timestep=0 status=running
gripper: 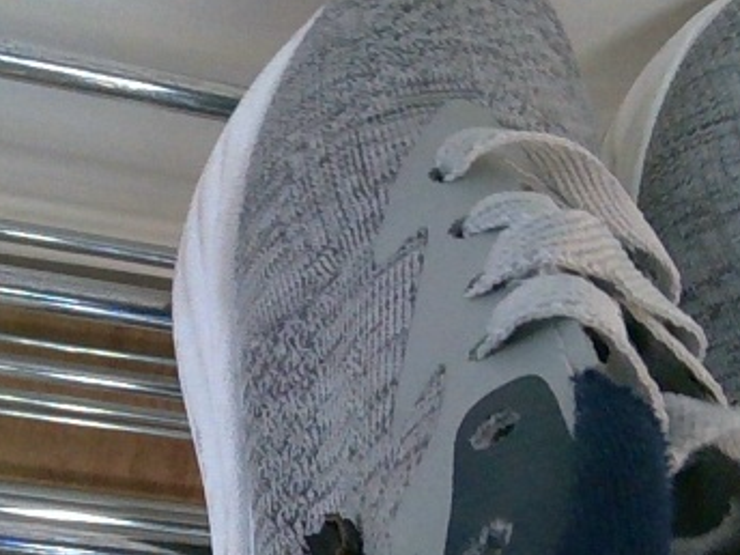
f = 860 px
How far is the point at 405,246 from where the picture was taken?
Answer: 11 centimetres
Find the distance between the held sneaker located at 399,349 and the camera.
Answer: 10 centimetres
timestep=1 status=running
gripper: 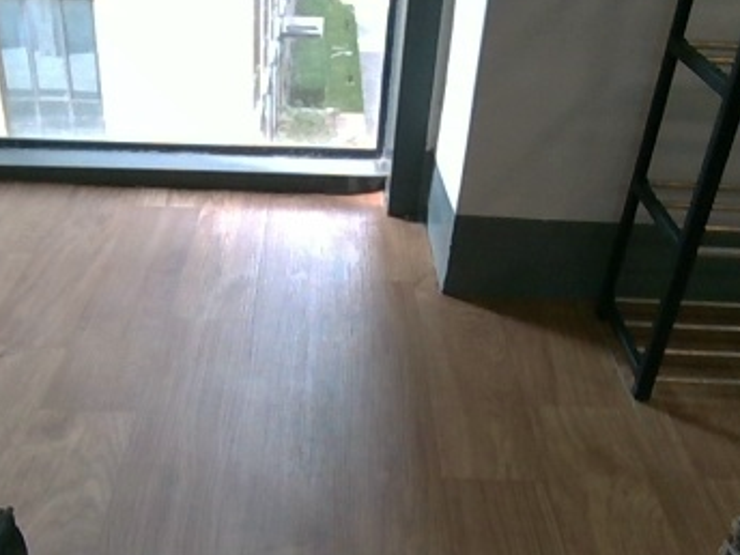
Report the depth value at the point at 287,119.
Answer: 164 centimetres
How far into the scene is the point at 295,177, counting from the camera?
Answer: 151 centimetres
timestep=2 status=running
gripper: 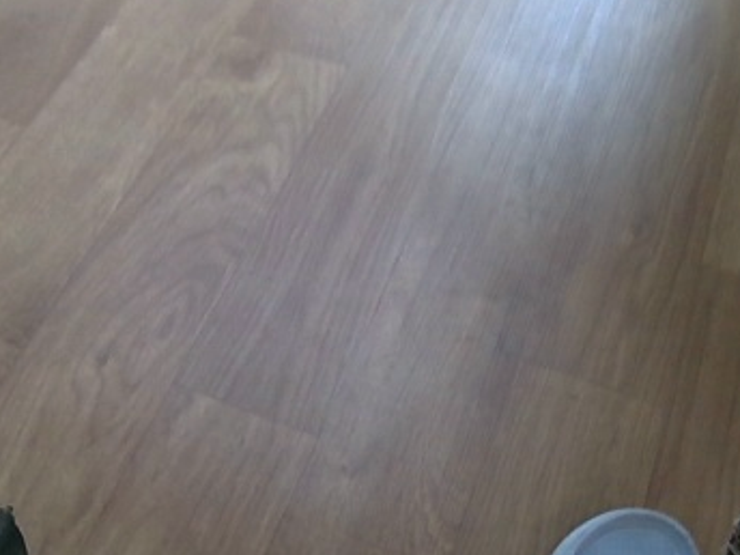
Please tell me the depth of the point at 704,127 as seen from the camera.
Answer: 75 centimetres
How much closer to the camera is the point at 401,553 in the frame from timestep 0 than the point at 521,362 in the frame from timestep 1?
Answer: 94 centimetres
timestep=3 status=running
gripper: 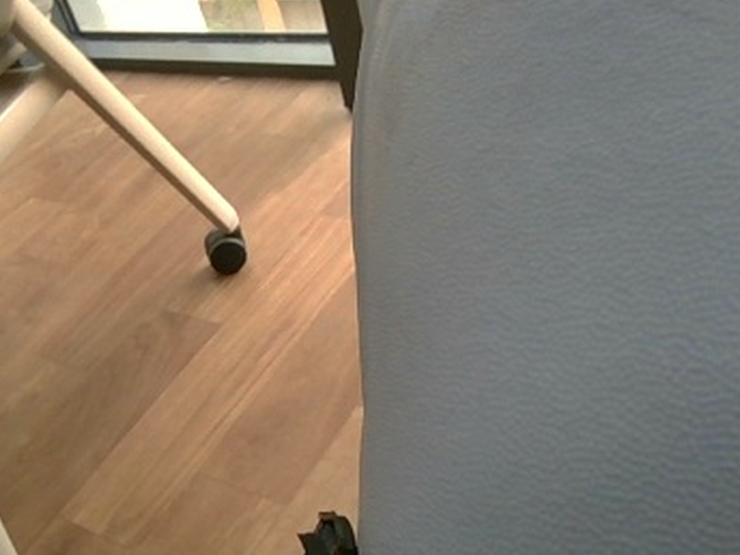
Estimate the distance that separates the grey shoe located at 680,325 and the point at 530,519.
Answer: 2 centimetres
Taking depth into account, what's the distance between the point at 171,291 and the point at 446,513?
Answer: 111 centimetres
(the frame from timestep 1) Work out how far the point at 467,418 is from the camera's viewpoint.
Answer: 91 centimetres
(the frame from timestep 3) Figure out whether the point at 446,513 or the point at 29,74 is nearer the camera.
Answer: The point at 446,513
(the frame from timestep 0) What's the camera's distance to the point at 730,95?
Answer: 21 centimetres
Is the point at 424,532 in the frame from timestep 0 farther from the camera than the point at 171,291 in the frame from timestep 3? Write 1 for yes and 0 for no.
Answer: 0
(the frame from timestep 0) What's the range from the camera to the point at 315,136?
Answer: 15 centimetres
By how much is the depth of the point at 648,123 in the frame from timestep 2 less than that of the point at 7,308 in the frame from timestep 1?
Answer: 34 centimetres
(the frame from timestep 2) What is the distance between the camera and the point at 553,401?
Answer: 59 centimetres
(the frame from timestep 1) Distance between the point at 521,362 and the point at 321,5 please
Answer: 83 centimetres
